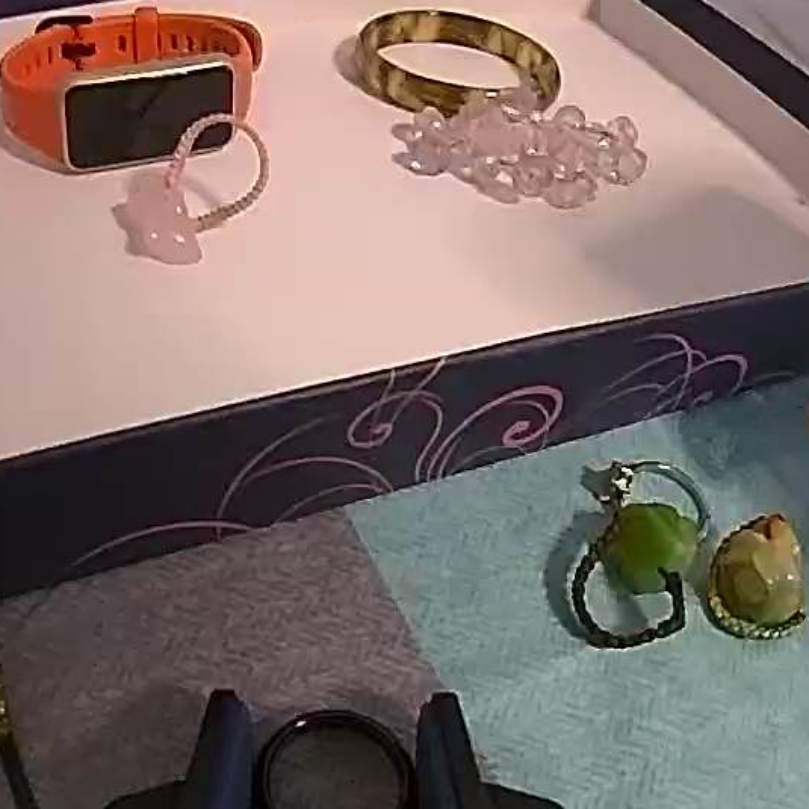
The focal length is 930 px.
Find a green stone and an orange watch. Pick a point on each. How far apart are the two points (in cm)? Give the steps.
Green stone: at (650, 542), depth ~ 14.6 cm
Orange watch: at (112, 91), depth ~ 19.4 cm
Gap across the image ~ 14.2 cm
Depth gap = 19.4 - 14.6 = 4.8 cm
Total distance = sqrt(gap across the image**2 + depth gap**2) = sqrt(14.2**2 + 4.8**2) = 15.0 cm
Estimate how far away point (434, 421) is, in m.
0.15
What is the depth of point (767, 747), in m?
0.13
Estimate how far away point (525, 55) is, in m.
0.26
